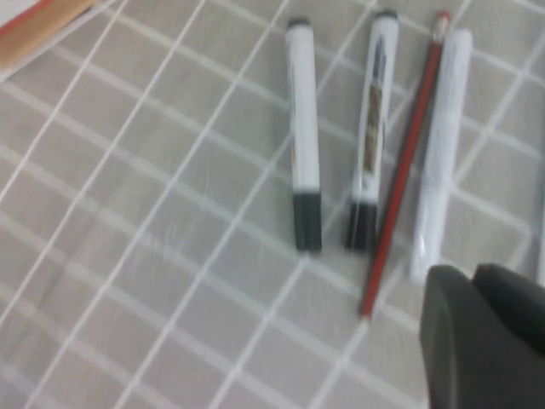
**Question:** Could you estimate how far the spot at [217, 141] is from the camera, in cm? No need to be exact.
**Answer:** 32 cm

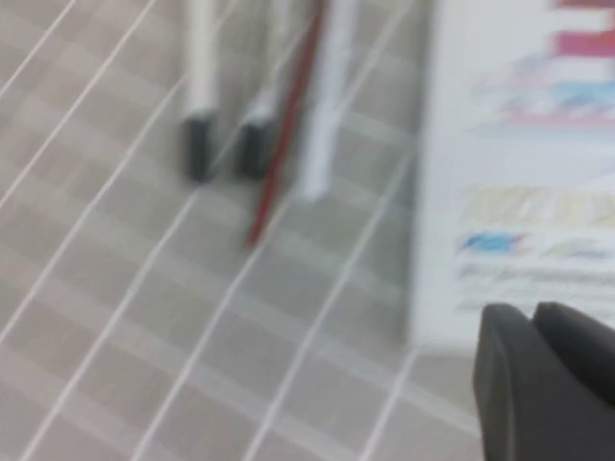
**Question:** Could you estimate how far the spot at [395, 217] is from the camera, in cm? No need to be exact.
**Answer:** 31 cm

